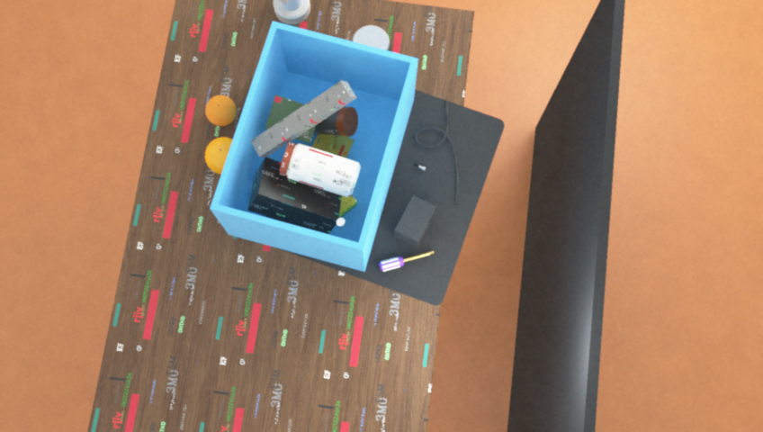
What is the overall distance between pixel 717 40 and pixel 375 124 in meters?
1.40

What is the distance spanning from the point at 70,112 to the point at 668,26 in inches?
73.66

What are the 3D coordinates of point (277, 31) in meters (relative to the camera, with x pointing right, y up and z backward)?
(-0.208, 0.370, -1.789)

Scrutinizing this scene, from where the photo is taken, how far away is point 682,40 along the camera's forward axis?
279.3 centimetres

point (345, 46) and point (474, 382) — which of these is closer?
point (345, 46)

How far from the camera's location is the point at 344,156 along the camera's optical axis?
189.3 cm

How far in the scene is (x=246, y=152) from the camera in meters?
1.81

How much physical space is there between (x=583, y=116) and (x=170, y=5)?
4.817 feet

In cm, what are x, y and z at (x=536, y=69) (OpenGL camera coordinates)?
(48.0, 45.2, -276.7)

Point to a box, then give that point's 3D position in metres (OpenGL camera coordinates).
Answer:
(415, 221), at (0.070, -0.012, -1.843)

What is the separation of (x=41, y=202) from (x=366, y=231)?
4.558ft

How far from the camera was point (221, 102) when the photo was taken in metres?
1.91

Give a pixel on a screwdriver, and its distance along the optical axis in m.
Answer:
(400, 261), 1.866 m

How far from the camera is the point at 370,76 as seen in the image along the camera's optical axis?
6.171ft

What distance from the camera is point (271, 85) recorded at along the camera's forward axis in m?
1.86

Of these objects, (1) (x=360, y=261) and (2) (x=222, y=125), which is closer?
(1) (x=360, y=261)

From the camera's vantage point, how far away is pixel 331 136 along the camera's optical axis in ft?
6.26

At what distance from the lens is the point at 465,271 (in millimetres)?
2613

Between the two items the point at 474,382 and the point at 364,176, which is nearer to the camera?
the point at 364,176
